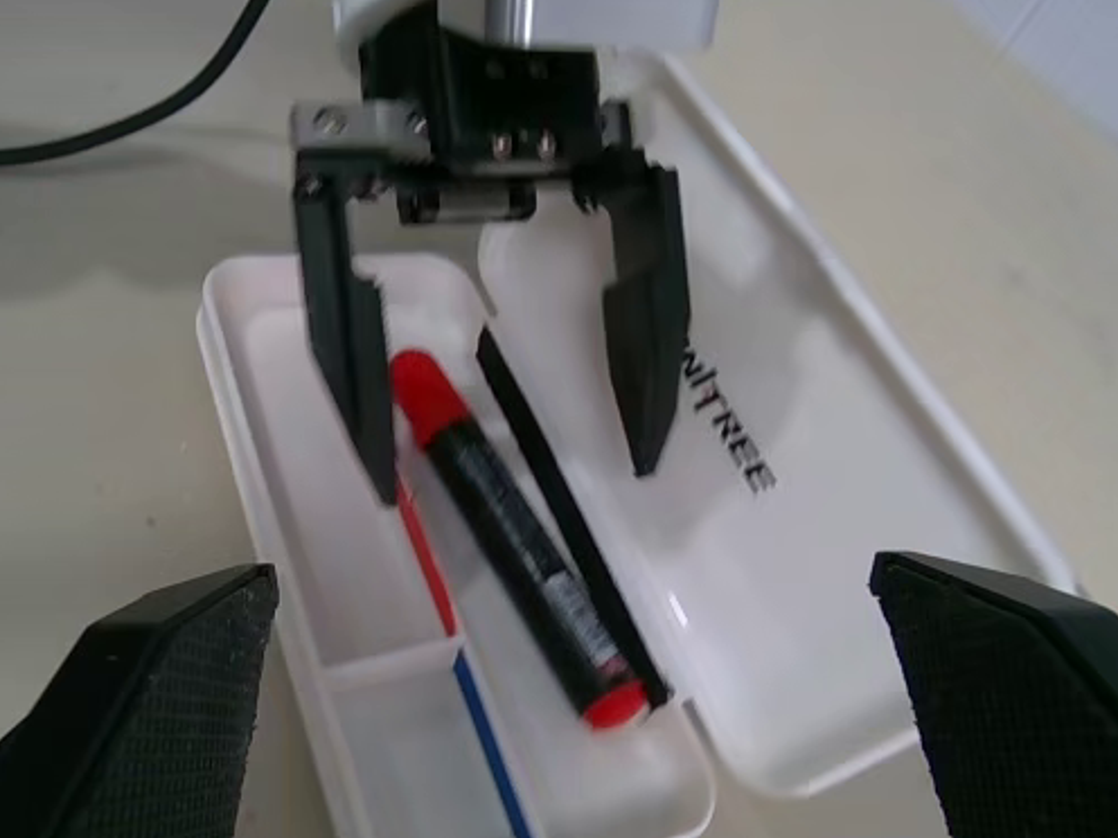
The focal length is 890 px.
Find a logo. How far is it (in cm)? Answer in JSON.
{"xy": [697, 375], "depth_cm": 23.2}
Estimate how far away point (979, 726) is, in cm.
8.0
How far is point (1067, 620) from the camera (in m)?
0.073
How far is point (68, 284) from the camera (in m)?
0.262
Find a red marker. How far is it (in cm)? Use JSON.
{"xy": [598, 679], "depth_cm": 22.1}
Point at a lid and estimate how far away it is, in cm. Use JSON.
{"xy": [814, 456], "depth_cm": 20.7}
